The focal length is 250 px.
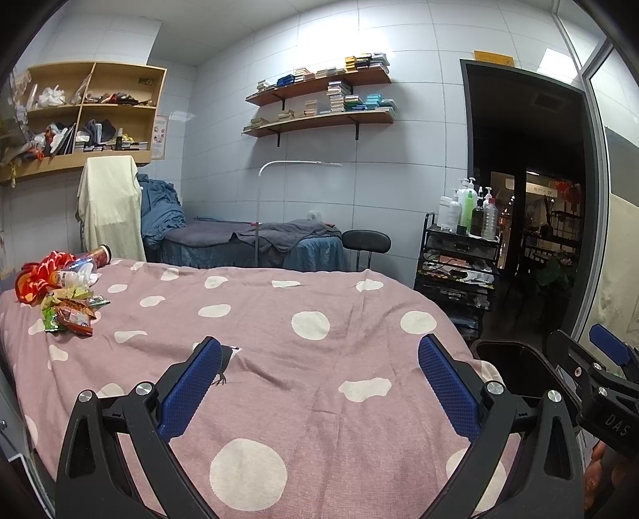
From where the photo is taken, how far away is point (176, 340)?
344mm

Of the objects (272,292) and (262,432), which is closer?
(262,432)

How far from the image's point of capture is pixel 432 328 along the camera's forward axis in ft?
1.270

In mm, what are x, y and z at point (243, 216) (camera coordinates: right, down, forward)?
(-724, -481, 2183)

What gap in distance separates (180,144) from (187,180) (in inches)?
21.65

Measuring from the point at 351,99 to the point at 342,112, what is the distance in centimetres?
11.4

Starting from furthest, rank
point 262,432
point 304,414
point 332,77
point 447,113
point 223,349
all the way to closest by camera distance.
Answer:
point 332,77
point 447,113
point 223,349
point 304,414
point 262,432

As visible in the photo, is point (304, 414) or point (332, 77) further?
point (332, 77)

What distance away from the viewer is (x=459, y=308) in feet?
2.720

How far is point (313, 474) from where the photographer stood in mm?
140

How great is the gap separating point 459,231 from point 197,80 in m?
3.568

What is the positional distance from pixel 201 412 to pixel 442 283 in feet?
2.862

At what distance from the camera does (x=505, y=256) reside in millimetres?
3366

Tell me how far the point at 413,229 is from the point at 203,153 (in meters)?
2.389

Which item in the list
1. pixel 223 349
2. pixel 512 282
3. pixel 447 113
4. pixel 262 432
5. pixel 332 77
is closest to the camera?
pixel 262 432

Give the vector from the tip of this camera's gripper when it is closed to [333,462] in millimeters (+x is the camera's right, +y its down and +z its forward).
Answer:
(10, 120, 20)

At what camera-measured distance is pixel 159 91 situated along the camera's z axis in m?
1.328

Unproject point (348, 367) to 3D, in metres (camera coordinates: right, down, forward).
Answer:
(0.040, 0.147, 0.342)

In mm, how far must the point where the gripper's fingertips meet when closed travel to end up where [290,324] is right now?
304

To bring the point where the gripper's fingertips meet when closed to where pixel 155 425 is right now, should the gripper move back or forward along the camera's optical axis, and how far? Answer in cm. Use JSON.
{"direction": "back", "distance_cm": 8.3}

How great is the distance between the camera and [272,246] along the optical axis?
1137 millimetres

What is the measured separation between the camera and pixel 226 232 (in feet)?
4.744

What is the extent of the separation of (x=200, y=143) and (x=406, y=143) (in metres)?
2.319

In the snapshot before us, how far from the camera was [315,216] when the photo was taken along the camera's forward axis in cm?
179.9

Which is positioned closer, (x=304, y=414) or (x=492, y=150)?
(x=304, y=414)

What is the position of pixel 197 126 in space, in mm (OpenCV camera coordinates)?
(-1506, -1735, 2363)

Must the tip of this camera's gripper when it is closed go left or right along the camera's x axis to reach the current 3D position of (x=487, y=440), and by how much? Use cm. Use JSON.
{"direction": "right", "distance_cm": 4.4}
